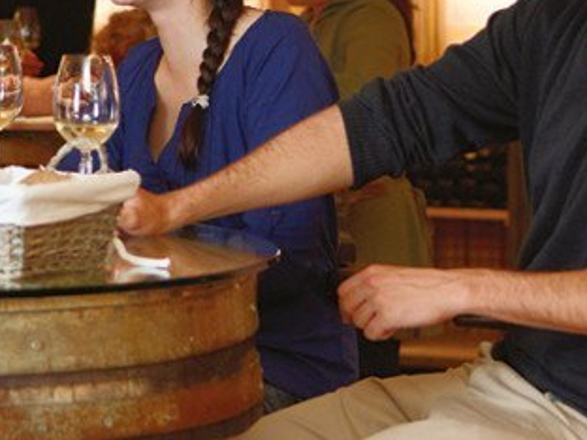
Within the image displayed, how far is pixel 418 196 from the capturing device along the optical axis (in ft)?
18.4

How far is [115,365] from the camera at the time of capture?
8.58 ft

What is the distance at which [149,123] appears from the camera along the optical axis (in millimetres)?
4342

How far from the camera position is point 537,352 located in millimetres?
3526

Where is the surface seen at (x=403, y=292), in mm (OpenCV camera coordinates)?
(127, 85, 3315)

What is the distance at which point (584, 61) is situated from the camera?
11.7 ft

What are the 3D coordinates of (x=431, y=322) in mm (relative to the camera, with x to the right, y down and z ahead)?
(159, 119, 3302)

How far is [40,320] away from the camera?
256 cm

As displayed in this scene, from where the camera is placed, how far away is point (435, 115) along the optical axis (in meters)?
3.81

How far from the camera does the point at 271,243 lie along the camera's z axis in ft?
12.8

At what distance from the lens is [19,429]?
255cm

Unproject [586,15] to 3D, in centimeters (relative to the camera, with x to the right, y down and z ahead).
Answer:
(37, -26, 367)
